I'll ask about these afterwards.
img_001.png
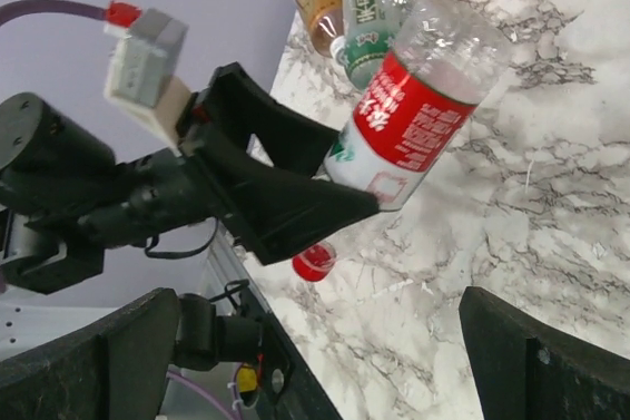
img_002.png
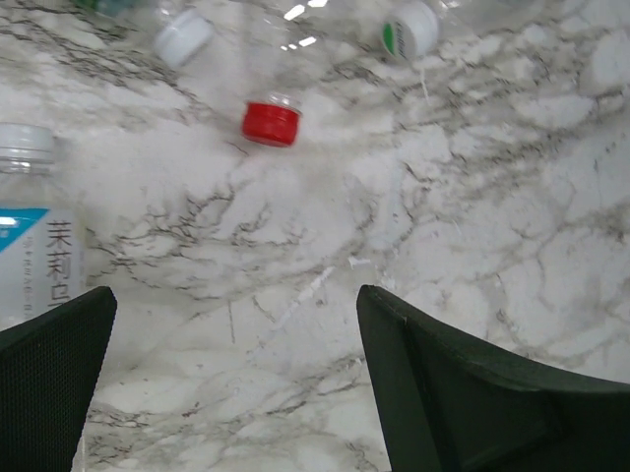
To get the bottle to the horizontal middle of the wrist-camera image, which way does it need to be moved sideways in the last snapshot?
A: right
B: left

A

